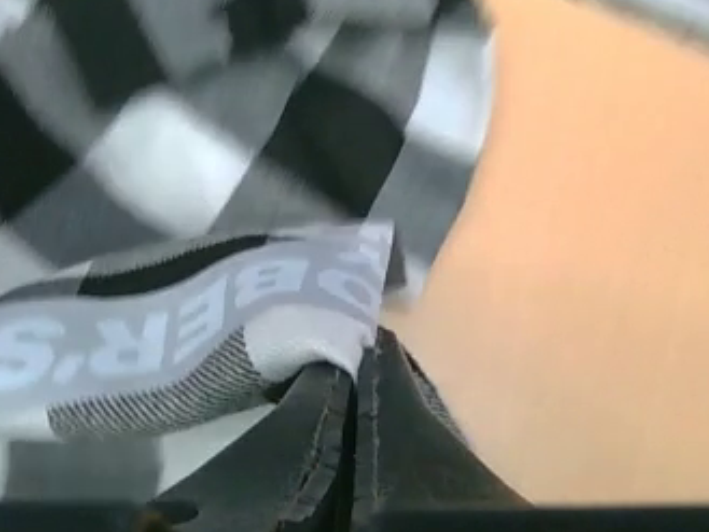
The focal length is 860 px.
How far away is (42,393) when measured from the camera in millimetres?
183

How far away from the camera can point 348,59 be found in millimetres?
250

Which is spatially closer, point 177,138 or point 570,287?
point 177,138

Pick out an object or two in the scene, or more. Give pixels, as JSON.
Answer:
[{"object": "lettered band", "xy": [184, 332]}]

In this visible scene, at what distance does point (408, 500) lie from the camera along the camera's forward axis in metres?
0.077

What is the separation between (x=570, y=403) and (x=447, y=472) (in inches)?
8.01

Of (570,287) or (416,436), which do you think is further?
(570,287)

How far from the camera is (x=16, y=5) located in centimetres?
23.5

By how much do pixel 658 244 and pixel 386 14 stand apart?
0.407 feet

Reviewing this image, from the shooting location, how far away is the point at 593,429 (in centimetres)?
27.9

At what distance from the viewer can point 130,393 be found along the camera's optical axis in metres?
0.170

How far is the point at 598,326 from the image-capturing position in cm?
28.2

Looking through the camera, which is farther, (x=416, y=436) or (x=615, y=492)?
(x=615, y=492)

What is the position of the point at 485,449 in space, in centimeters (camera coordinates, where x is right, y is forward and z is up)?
(4.1, 26.6, -5.7)

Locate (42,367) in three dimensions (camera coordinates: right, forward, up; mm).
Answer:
(-67, 188, -22)

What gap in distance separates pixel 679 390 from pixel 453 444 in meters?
0.220

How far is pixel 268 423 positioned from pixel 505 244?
0.611 ft

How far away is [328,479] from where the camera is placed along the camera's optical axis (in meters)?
0.085
